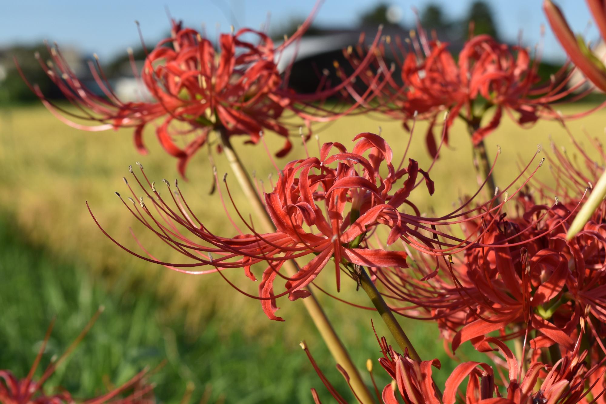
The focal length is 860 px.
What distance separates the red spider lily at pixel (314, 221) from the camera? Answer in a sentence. Along the camera's viewing axis, the red spider lily at pixel (314, 221) is 389 millimetres out.
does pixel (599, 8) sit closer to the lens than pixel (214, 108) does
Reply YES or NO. YES.
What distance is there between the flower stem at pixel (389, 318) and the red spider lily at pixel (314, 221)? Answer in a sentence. The distance of the flower stem at pixel (389, 318) from the red spider lily at pixel (314, 221) is about 55 millimetres.
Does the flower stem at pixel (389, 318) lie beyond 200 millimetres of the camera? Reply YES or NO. YES.
